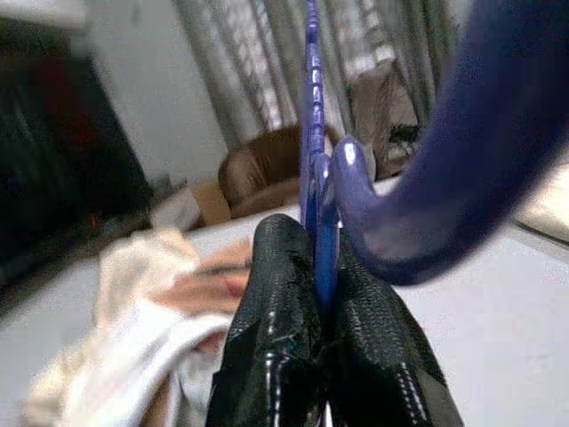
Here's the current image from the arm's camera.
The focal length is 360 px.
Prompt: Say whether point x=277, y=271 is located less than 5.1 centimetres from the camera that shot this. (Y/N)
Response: N.

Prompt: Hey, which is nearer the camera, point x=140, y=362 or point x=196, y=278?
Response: Point x=140, y=362.

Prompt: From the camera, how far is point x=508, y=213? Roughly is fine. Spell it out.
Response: Four centimetres.

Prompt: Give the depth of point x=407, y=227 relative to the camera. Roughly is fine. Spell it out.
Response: Five centimetres.

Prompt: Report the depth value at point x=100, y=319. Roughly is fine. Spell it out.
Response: Forty-one centimetres.

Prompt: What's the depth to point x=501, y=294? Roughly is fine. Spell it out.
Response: Thirty-two centimetres.

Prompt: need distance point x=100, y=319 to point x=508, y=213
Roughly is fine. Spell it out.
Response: Forty-six centimetres.

